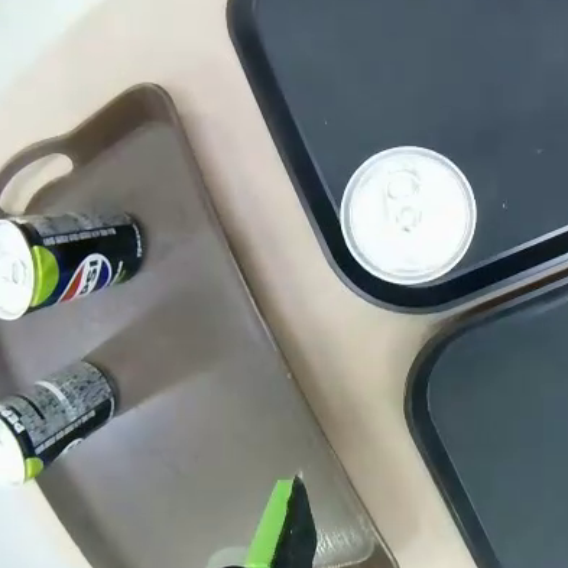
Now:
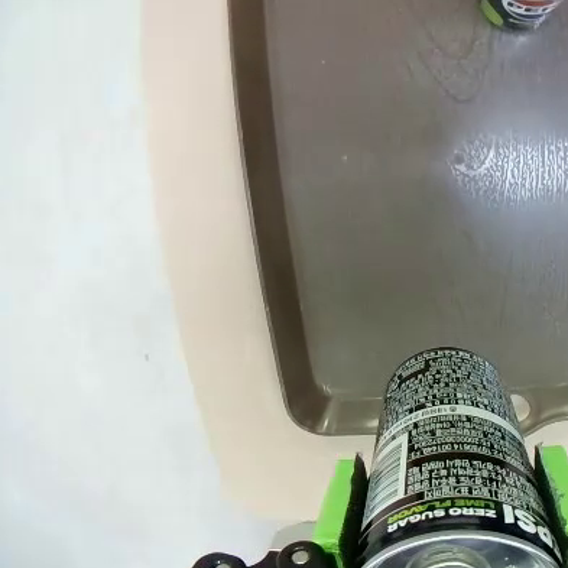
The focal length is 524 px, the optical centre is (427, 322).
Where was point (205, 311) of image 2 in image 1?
[62, 543]
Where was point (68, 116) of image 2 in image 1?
out of view
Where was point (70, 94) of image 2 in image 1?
out of view
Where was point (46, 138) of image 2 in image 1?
out of view
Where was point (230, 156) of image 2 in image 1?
hidden
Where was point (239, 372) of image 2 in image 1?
out of view
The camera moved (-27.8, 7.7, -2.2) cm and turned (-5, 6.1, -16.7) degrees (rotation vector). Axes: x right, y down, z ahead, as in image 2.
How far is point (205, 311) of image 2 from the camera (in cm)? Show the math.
In image 1: (62, 543)
Lens distortion: too large to triangulate
Depth by eye ~ 39.7 cm
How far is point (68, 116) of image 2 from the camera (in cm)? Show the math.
In image 1: out of view, so can't triangulate
Depth by eye ~ 36.5 cm
